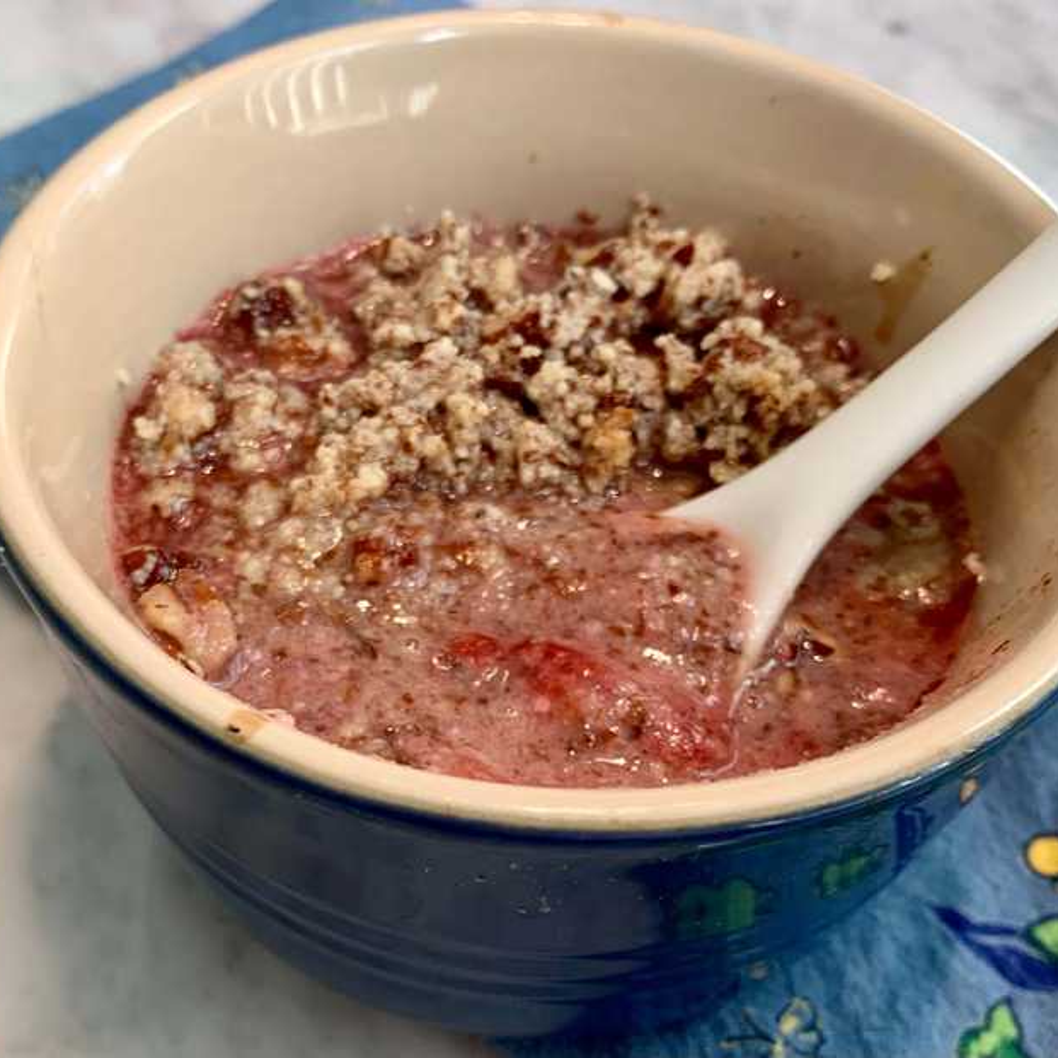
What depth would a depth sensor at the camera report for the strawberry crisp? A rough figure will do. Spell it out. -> twenty-five centimetres
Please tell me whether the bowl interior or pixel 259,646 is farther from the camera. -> the bowl interior
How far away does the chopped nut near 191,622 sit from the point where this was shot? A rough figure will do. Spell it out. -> twenty-three centimetres
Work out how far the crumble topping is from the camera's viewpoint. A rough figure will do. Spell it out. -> twenty-six centimetres
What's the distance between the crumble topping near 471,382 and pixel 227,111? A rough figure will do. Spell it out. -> four centimetres
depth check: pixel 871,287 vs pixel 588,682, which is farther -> pixel 871,287
